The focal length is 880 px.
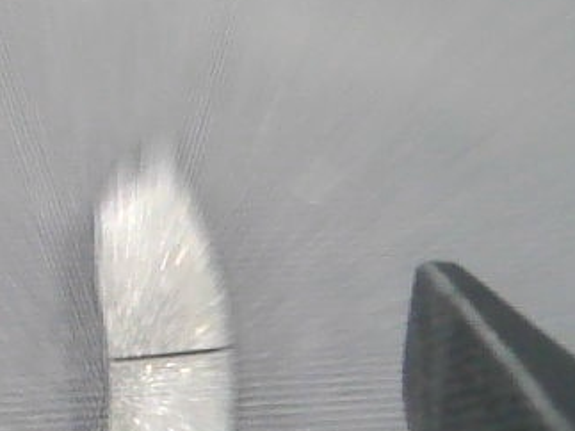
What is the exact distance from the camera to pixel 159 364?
263 mm

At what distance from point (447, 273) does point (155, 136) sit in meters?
0.182

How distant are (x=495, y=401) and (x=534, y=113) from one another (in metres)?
0.227

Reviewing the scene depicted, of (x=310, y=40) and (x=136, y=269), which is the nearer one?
(x=136, y=269)

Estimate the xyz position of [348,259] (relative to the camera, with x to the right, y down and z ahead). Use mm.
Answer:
(19, 14, 290)

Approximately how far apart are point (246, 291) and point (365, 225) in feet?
0.147

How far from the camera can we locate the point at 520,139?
306 millimetres

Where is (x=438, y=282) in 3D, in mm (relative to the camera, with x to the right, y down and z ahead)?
(19, 8, 115)

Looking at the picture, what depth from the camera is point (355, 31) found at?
0.997 ft

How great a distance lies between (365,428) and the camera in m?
0.282

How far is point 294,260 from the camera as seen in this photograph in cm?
28.7

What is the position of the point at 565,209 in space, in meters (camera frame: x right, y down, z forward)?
(0.091, -0.003, 0.305)

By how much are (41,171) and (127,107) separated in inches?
1.37

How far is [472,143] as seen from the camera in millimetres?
303

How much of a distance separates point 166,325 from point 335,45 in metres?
0.112

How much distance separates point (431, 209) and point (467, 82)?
0.047 m

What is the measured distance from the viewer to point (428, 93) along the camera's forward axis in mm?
304

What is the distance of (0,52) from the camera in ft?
0.927

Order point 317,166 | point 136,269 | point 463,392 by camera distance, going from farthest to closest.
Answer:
point 317,166, point 136,269, point 463,392

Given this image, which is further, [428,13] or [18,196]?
[428,13]

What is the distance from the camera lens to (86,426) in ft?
0.882

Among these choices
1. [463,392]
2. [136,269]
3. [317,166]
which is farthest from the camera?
[317,166]
